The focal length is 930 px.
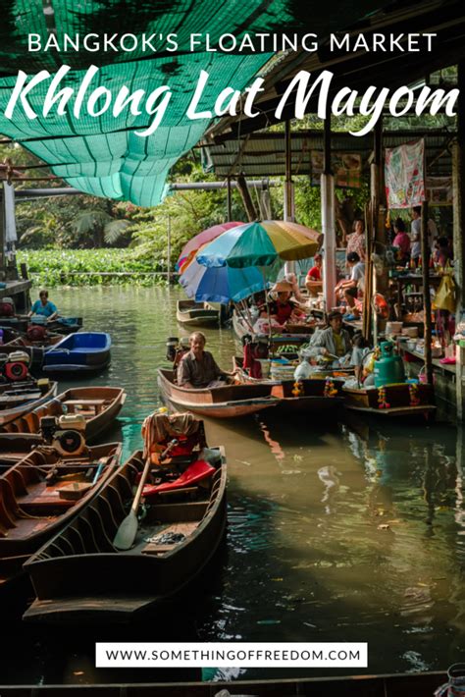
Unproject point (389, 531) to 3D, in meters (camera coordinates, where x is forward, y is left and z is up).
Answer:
(8.48, -1.44, -1.67)

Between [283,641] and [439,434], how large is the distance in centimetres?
608

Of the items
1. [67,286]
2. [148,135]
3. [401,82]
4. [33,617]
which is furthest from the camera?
[67,286]

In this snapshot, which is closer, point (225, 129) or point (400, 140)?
point (225, 129)

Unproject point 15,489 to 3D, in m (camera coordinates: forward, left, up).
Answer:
(8.24, 1.93, -1.25)

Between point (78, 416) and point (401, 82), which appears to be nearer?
point (78, 416)

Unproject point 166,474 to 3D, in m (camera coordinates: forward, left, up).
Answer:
(8.73, 0.62, -1.18)

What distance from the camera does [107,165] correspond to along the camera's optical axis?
36.7 ft

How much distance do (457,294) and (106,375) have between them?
7.90 m

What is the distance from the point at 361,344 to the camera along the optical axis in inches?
510

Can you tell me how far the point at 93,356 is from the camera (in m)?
17.3

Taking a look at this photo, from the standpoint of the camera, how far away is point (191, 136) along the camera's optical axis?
394 inches

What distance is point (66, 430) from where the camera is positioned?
9.39 meters

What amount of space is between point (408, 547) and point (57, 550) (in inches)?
126

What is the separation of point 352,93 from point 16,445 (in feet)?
18.9

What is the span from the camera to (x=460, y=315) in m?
12.4

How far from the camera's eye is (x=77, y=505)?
7.52m

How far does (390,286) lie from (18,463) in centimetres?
849

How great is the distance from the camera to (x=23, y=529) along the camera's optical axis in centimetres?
755

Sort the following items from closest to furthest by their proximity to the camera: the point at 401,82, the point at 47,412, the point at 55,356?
the point at 47,412
the point at 401,82
the point at 55,356

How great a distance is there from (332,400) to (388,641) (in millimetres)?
6029

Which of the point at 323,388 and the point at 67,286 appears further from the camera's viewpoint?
the point at 67,286

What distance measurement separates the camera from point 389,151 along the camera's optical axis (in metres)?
15.6
